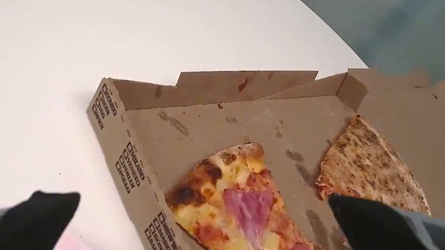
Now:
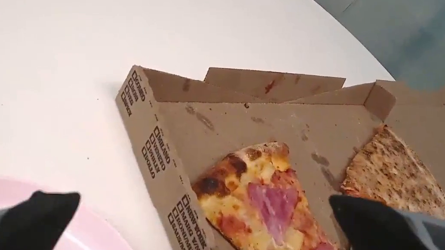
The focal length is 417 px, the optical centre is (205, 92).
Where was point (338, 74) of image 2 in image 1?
[310, 66]
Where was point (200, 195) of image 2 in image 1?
[176, 207]
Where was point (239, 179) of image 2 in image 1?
[215, 185]
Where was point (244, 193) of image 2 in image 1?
[220, 199]
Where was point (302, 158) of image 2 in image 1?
[276, 157]
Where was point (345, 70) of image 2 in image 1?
[317, 61]
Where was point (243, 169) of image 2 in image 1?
[218, 175]
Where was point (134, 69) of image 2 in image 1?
[104, 82]
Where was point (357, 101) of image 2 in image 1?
[329, 92]
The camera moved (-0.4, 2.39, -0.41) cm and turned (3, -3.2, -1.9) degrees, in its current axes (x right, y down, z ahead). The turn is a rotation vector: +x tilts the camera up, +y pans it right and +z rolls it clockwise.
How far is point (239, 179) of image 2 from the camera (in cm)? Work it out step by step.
In image 1: (215, 185)
Lens distortion: small
With the camera's turn undone = (215, 185) rotated by (-3, 3.2, 1.9) degrees = (235, 209)
Parallax in y = 209 - 179 = 30 px
Pixels from centre = 209 - 92 = 117 px
Depth = (focal length × move down - pixels from centre × move ahead) / parallax = (417 × 2.39 - 117 × (-0.41)) / 30 = (996.63 - (-47.97)) / 30 = 1044.6 / 30 = 34.8 cm
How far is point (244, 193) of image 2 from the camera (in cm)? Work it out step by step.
In image 1: (220, 199)
Lens distortion: small
With the camera's turn undone = (220, 199) rotated by (-3, 3.2, 1.9) degrees = (240, 224)
Parallax in y = 224 - 193 = 31 px
Pixels from centre = 224 - 92 = 132 px
Depth = (focal length × move down - pixels from centre × move ahead) / parallax = (417 × 2.39 - 132 × (-0.41)) / 31 = (996.63 - (-54.12)) / 31 = 1050.75 / 31 = 33.9 cm
